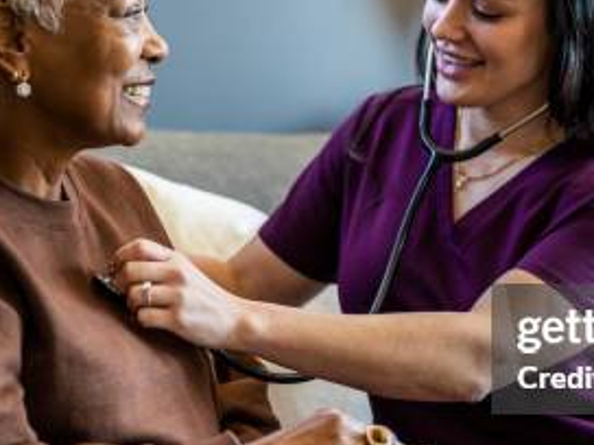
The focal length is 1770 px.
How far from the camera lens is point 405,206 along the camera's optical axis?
1.92 metres

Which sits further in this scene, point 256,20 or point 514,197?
point 256,20

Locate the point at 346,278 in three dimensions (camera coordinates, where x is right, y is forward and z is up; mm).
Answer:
(54, 1949, -61)

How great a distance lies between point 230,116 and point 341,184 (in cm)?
98

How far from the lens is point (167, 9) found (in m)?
2.87

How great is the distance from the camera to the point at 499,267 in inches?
72.6

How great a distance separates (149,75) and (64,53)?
10 centimetres

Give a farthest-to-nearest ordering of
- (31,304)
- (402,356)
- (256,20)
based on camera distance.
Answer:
(256,20) > (402,356) > (31,304)

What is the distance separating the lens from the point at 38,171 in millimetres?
1582

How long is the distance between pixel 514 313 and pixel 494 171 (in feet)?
0.68

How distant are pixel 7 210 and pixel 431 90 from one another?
62 centimetres

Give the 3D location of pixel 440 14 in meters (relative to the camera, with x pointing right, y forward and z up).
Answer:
(0.16, 1.93, 0.23)

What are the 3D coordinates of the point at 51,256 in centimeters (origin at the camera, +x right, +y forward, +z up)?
(-21, 152, -3)

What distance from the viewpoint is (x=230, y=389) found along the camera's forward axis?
1756 mm

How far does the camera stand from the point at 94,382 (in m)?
1.47

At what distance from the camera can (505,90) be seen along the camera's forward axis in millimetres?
1883

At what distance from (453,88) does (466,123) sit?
0.07 m

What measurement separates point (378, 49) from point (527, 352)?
1544 millimetres

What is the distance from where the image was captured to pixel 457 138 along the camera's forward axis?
6.41ft

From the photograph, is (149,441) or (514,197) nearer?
(149,441)

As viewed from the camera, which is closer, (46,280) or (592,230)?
(46,280)

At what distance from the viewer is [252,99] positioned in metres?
3.01

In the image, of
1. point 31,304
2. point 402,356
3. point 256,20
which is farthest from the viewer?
point 256,20
